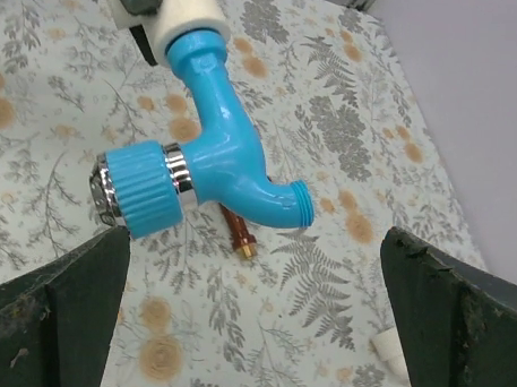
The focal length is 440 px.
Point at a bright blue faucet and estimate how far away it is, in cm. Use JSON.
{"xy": [145, 183], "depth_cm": 16.8}
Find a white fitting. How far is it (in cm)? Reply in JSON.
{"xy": [387, 343], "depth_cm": 49.2}
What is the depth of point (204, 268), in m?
0.463
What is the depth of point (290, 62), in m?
0.701
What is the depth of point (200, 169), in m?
0.177
